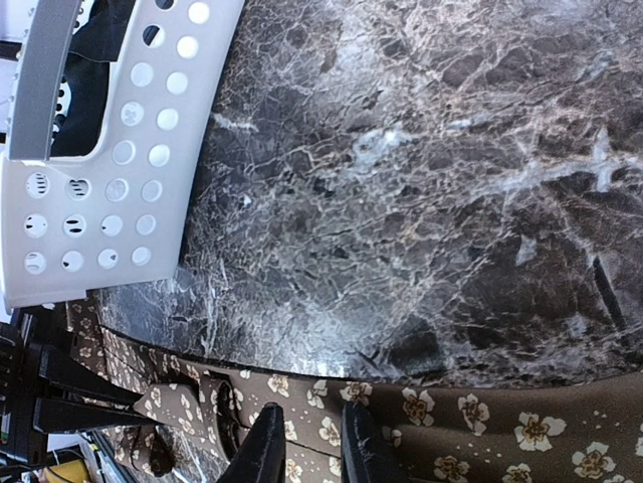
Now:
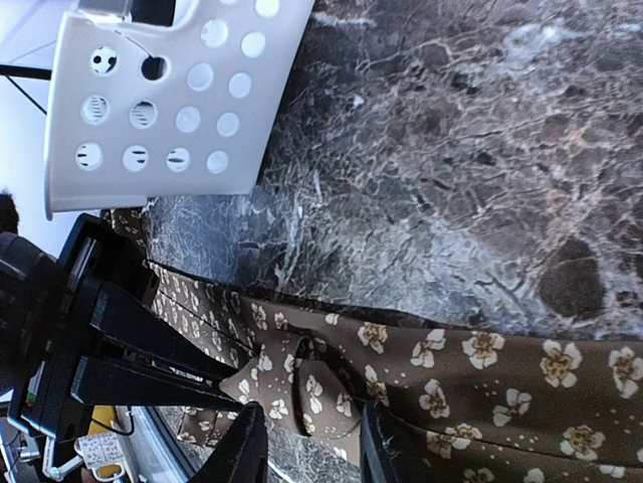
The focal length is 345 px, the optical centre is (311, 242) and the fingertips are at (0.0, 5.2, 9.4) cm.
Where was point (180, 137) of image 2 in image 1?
[107, 240]
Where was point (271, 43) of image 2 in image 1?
[175, 152]
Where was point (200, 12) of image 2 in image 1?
[110, 138]
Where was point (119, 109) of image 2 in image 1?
[54, 223]
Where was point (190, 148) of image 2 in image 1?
[116, 248]
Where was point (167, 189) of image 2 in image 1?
[102, 282]
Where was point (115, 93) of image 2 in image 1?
[49, 210]
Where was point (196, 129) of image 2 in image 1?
[119, 232]
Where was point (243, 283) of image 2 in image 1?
[179, 350]
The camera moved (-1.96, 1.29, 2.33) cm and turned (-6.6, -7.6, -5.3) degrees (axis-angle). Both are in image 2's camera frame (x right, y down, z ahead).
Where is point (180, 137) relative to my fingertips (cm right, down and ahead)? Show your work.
Match in image 1: (107, 240)
Lens distortion: too large to triangulate
Depth ~ 10.6 cm
Right of the camera ~ -4.4 cm
Down from the camera ~ -3.5 cm
From the fingertips = (right, down, depth) - fingertips = (-4.4, -3.5, 10.6) - (0.0, 5.2, 9.4) = (-4.4, -8.7, 1.2) cm
Would closing now pinch that exact spot? no
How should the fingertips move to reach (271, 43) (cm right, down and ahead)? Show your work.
Match in image 1: (175, 152)
Lens distortion: too large to triangulate
Depth ~ 10.6 cm
Right of the camera ~ -1.4 cm
Down from the camera ~ -6.9 cm
From the fingertips = (right, down, depth) - fingertips = (-1.4, -6.9, 10.6) - (0.0, 5.2, 9.4) = (-1.4, -12.1, 1.2) cm
Would closing now pinch that exact spot? no
